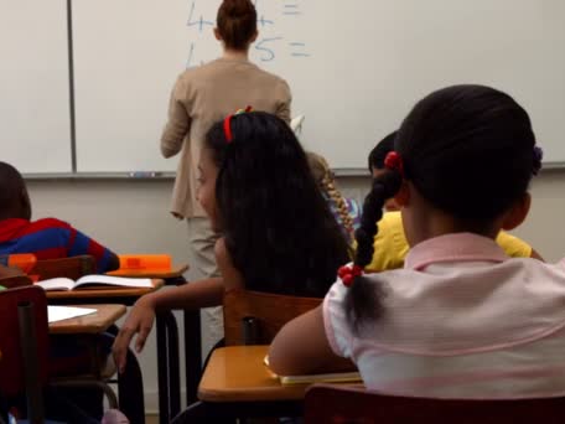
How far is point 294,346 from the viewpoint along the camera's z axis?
4.31ft

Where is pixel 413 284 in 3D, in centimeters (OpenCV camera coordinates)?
(16, 9, 120)

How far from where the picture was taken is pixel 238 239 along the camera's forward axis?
6.52 ft

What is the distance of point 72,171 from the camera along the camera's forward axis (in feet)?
14.8

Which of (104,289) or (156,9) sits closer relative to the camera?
(104,289)

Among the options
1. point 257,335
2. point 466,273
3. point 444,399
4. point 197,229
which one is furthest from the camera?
point 197,229

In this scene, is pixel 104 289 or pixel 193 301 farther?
pixel 104 289

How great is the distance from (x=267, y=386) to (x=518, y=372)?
341 mm

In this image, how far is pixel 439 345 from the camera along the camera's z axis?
1.18 meters

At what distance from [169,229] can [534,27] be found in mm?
1935

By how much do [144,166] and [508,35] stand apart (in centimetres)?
179

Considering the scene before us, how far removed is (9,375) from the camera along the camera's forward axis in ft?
7.06

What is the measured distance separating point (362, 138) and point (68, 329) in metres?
2.54

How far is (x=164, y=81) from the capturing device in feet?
14.7

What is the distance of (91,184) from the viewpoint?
4531mm

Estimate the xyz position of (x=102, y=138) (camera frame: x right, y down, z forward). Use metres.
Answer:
(-0.83, -0.34, 4.51)

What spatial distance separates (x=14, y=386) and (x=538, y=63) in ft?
10.2

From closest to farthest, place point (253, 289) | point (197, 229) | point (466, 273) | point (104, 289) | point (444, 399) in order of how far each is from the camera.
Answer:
point (444, 399)
point (466, 273)
point (253, 289)
point (104, 289)
point (197, 229)

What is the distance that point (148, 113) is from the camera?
14.8ft

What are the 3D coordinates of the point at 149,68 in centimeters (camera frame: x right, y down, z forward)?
(-61, -66, 449)

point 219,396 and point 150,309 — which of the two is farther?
point 150,309

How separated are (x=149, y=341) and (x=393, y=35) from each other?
1.86 meters

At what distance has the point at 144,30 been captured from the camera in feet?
14.7
